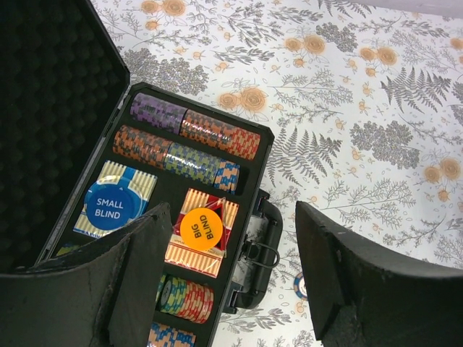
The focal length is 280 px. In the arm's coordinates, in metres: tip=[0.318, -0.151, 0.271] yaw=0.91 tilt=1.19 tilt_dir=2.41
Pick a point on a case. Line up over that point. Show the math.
Case: pixel (66, 99)
Spot straight below the gripper: (207, 241)
Gap right in the picture ≈ -0.159 m
Gap up in the picture ≈ 0.147 m
Picture right, in the arm's axes = (cos(yaw), sin(yaw)) = (cos(0.91), sin(0.91)) = (0.614, 0.790)
Picture up, in the arm's axes = (-sin(yaw), cos(yaw)) = (-0.790, 0.614)
Move = gap right * picture right + gap up * picture up = -0.159 * (0.614, 0.790) + 0.147 * (-0.790, 0.614) = (-0.214, -0.035) m
Goal = tip + move = (0.318, -0.151) + (-0.214, -0.035) = (0.104, -0.186) m
Length of the move = sqrt((-0.214)^2 + (-0.035)^2) = 0.217 m
Already lined up (within 0.02 m)? 0.217 >= 0.02, so no
